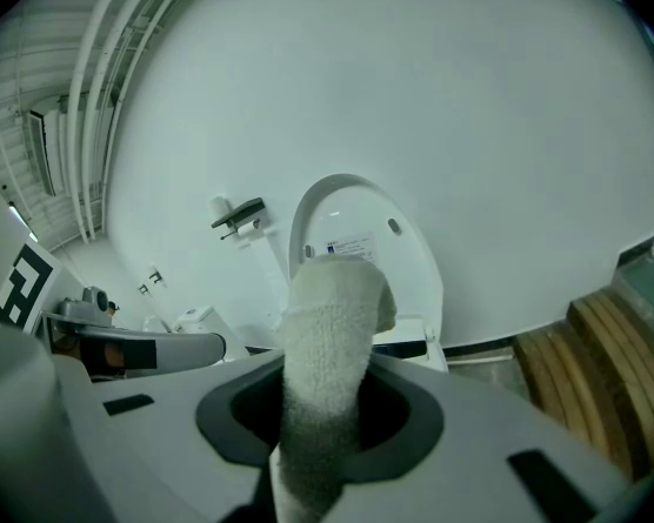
white terry cloth visible? Write 1 for yes and 0 for no. 1
Is the surface at (387, 347) at less than 100 cm from the camera? Write 1 for yes and 0 for no. 1
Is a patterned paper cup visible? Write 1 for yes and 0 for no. 0
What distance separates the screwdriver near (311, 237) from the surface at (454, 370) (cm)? I can't find the screwdriver in this picture.
Where along the depth axis is the surface at (439, 234), counting from the camera (cm)? That's 56.1 cm.
